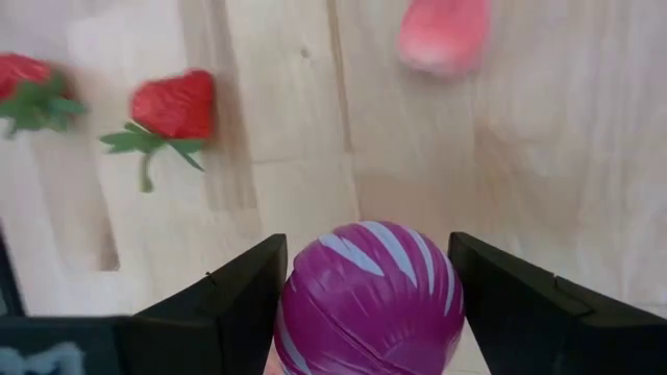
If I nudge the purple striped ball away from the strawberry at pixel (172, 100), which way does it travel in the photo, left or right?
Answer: right
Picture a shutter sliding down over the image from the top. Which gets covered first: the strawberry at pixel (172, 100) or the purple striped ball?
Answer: the strawberry
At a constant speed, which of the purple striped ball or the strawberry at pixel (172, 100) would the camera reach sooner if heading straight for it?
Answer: the purple striped ball
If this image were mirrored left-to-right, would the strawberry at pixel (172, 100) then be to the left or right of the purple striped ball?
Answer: right
